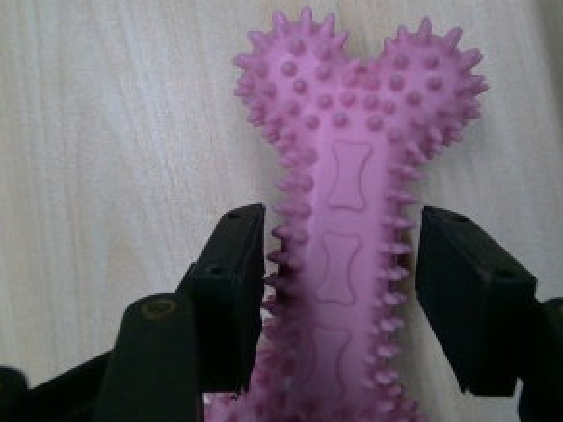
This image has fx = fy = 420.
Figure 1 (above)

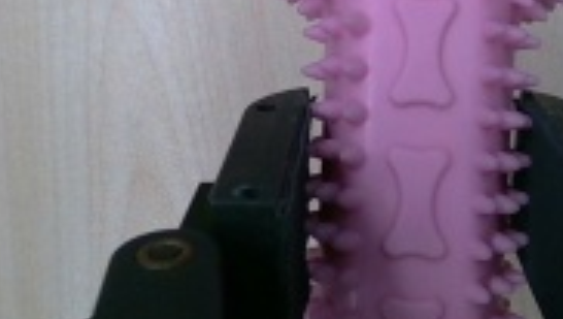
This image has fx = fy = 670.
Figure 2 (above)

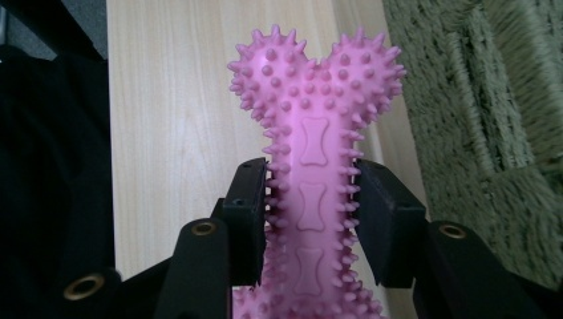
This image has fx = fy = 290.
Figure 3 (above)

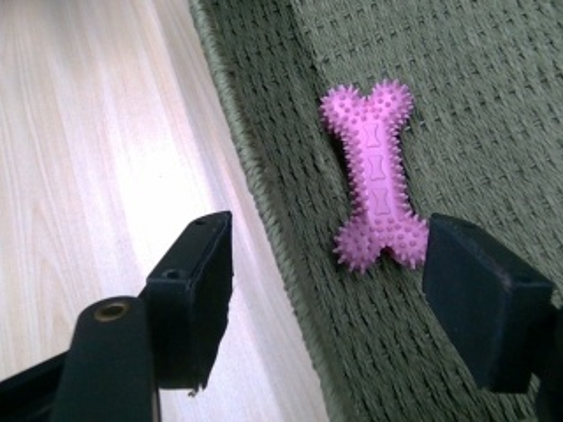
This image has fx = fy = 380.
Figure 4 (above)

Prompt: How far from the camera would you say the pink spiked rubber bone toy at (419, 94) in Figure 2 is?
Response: approx. 77 mm

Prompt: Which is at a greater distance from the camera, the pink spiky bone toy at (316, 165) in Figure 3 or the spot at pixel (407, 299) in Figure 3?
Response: the spot at pixel (407, 299) in Figure 3

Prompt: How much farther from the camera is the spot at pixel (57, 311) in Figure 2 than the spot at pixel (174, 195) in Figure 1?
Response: 52 mm

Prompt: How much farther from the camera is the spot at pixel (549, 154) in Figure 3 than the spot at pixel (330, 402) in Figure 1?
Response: 35 mm

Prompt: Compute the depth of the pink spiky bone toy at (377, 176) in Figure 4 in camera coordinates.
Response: approx. 221 mm

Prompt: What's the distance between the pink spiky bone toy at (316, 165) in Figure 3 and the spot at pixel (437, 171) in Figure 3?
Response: approx. 144 mm

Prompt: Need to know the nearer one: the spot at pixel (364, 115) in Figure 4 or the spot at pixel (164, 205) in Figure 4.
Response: the spot at pixel (364, 115) in Figure 4

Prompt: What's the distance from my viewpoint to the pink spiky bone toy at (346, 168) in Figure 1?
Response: approx. 80 mm

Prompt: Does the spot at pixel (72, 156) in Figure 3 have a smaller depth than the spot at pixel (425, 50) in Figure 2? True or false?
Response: false

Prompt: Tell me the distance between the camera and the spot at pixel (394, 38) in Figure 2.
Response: approx. 78 mm

